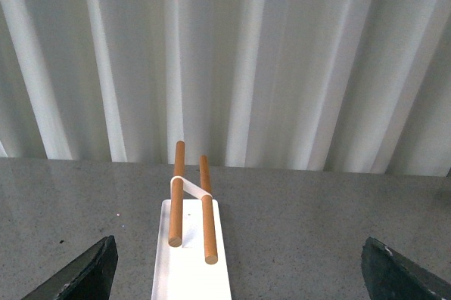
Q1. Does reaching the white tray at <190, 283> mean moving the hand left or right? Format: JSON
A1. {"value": "left"}

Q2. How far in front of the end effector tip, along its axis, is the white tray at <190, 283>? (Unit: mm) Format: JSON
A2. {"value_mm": 221}

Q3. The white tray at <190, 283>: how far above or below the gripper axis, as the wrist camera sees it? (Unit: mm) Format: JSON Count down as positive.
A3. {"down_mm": 260}

